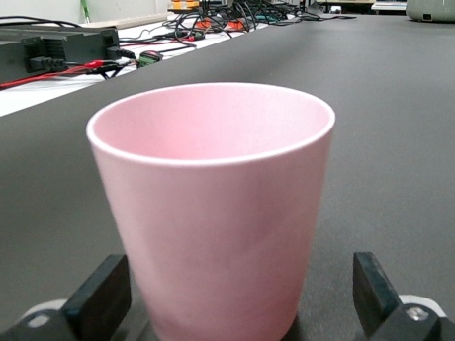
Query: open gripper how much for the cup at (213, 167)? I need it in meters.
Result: 0.062 meters.
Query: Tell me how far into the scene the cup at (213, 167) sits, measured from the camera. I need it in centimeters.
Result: 8.8 centimeters.
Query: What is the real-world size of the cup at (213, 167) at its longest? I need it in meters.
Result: 0.098 meters.
